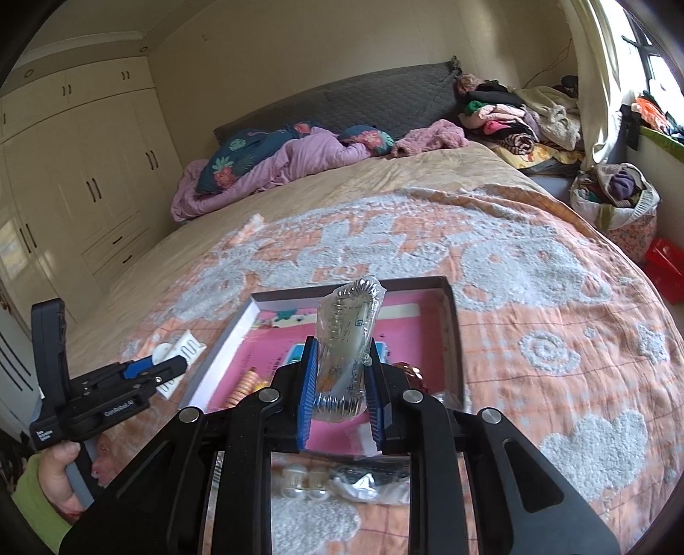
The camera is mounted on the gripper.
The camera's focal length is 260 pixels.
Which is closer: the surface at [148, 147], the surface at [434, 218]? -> surface at [434, 218]
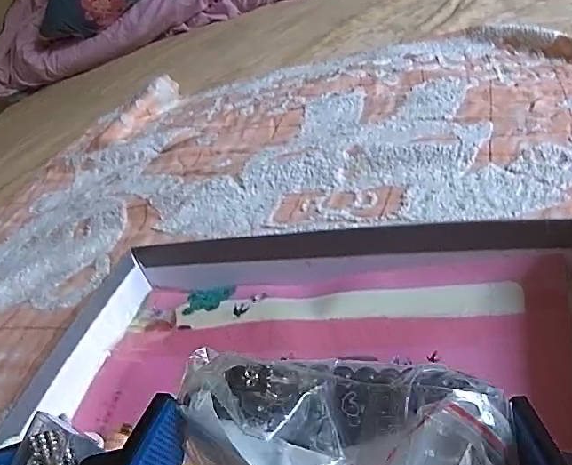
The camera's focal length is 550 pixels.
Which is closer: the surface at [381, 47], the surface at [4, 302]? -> surface at [4, 302]
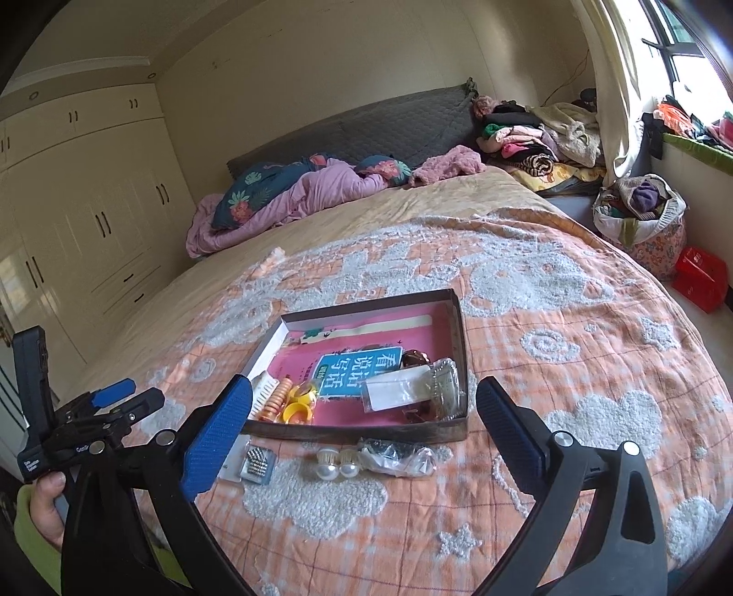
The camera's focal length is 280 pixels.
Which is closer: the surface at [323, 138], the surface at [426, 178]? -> surface at [426, 178]
